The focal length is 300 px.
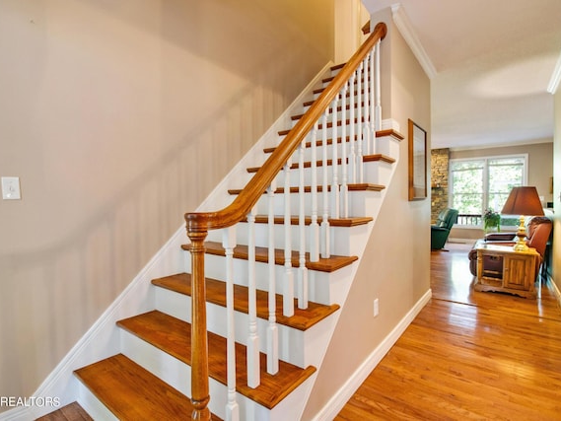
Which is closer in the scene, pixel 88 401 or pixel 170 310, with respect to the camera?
pixel 88 401

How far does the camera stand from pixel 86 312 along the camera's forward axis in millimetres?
1725

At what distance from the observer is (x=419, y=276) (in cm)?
289

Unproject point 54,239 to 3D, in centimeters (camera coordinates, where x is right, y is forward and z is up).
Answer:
(-120, 161, -15)

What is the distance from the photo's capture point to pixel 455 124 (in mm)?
5454

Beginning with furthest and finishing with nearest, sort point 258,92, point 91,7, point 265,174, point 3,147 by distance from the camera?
1. point 258,92
2. point 91,7
3. point 3,147
4. point 265,174

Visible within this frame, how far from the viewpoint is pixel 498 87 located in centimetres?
357

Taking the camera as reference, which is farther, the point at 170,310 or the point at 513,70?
the point at 513,70

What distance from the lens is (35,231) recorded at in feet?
5.08

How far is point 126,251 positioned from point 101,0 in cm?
149

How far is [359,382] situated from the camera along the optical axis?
1.79 meters

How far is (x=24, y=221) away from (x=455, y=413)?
2.43m

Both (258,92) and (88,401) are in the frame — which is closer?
(88,401)

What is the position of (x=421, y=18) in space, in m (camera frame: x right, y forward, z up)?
(1.06, 2.20, 1.44)

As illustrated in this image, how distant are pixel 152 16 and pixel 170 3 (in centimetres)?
20

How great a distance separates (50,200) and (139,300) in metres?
0.79

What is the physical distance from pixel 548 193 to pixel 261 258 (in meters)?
8.28

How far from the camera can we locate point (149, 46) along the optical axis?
6.45 ft

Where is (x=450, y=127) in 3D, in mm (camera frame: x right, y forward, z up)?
(3298, 5676, 1610)

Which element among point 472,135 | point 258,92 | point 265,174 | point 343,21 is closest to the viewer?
point 265,174

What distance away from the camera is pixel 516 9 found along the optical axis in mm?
2068

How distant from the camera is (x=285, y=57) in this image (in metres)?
2.99

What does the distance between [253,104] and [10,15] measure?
5.32 ft
